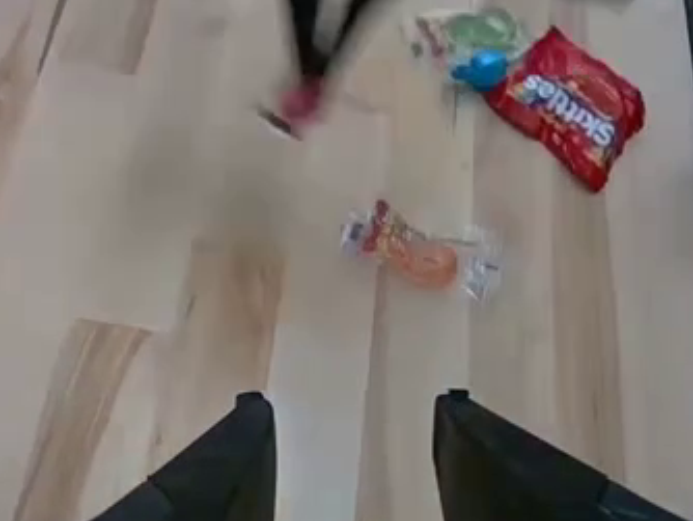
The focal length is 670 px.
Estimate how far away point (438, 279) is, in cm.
31.9
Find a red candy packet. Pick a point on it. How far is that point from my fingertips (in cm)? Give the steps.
Where the fingertips would meet: pixel (358, 422), depth ≈ 11.0 cm
Red candy packet: pixel (565, 100), depth ≈ 36.1 cm
Forward = object depth − fingertip depth = 36.1 − 11.0 = 25.1 cm
Right of the fingertips ≈ 13.5 cm
Down from the fingertips ≈ -13.0 cm
Distance = √(forward² + right² + down²) = √(25.1² + 13.5² + (-13.0)²) = 31.3 cm
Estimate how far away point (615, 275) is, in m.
0.340
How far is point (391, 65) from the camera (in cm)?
36.1
